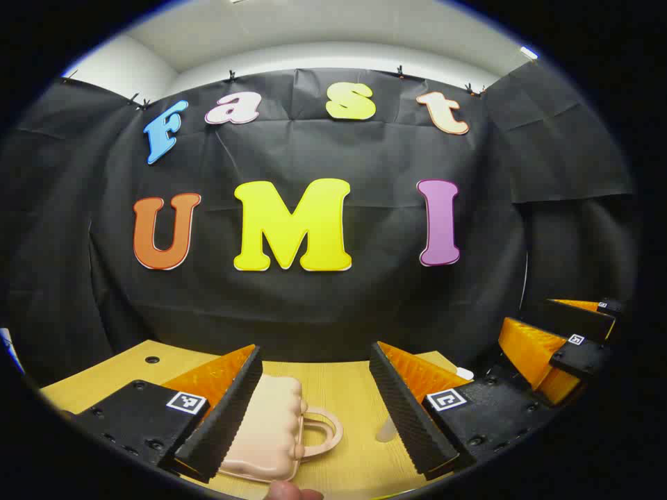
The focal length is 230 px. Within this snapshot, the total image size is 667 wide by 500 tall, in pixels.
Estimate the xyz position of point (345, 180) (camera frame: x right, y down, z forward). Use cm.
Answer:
(3.7, -22.6, 60.6)

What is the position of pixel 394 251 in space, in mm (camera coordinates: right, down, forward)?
(173, 3, 602)

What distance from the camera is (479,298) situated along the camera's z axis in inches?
24.34

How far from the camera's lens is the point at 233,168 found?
58.5 cm

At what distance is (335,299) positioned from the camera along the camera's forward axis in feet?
1.920

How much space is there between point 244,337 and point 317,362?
0.235 m

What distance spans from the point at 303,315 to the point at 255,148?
589 millimetres

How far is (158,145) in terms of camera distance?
569 millimetres

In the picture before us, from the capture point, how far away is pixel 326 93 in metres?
0.621

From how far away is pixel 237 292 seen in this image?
56.3 cm

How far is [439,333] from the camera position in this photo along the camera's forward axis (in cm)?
61.8

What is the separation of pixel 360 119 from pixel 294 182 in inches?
14.03

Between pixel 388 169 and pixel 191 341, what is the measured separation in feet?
2.903

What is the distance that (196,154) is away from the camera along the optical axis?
0.582 meters

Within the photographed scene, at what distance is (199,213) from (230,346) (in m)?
0.471

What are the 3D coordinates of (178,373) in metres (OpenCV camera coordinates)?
(-0.417, 0.388, 0.399)

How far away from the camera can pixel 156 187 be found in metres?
0.563

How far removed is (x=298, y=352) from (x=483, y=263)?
0.680 meters
